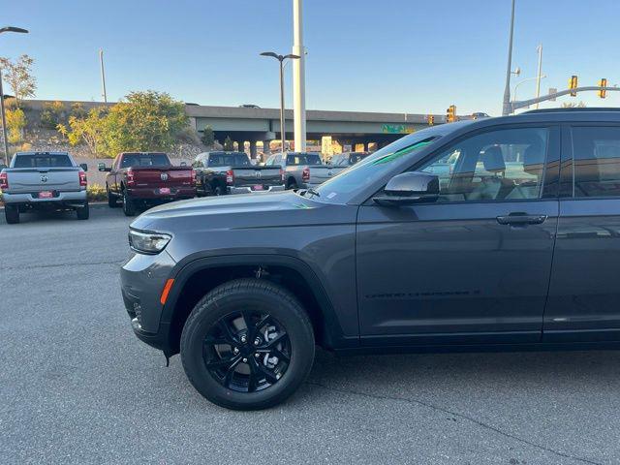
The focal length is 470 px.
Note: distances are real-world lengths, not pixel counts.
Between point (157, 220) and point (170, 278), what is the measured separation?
0.42m

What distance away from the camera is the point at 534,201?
9.71ft

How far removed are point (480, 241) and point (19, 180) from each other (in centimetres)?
1148

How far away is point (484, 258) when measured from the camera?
114 inches

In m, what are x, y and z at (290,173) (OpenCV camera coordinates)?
(-0.72, -2.14, 17.20)

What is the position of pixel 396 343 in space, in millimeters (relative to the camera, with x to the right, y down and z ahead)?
(557, 712, 3027)

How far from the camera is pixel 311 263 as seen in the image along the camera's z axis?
289cm

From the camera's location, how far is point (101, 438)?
2.75m

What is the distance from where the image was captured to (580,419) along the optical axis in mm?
2904

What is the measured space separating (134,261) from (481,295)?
2.24m

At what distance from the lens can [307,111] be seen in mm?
56938

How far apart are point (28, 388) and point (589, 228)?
3900 mm

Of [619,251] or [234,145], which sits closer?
[619,251]

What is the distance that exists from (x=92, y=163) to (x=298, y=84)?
15.4 metres

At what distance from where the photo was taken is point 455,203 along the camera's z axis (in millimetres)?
2963

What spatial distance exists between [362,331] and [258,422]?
0.86 m

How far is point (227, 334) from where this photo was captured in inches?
117

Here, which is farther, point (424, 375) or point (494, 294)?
point (424, 375)

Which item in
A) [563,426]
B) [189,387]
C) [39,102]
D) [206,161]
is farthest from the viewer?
[39,102]

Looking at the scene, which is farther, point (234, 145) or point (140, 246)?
point (234, 145)

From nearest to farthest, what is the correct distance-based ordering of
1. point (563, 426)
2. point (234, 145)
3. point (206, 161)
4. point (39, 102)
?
point (563, 426)
point (206, 161)
point (39, 102)
point (234, 145)

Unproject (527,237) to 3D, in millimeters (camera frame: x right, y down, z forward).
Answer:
(1330, 33, 2883)

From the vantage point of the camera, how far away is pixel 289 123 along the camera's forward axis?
61.4m
